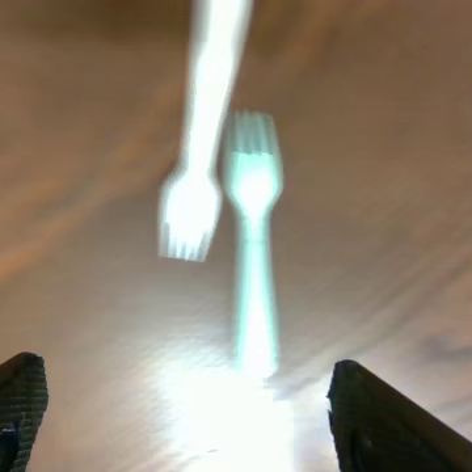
Question: What's the left-right and up-down distance between where the gripper is pointing and the white plastic utensil handle at (216,34)?
Answer: 0.016 metres to the right, 0.074 metres up.

Question: i need the depth for the fork at (255,163)
Answer: Roughly 0.244 metres.

Question: What's the sideways correction so the jaws line up with the fork at (255,163)?
Answer: 0.039 metres to the right.

Question: Report the fork at (255,163)'s offset above or below the gripper's aim line in the tool frame.
Answer: 0.007 metres up.

Question: How far forward must the end effector still travel before its fingertips draw level with the white plastic utensil handle at (216,34)?
Answer: Roughly 0.185 metres.

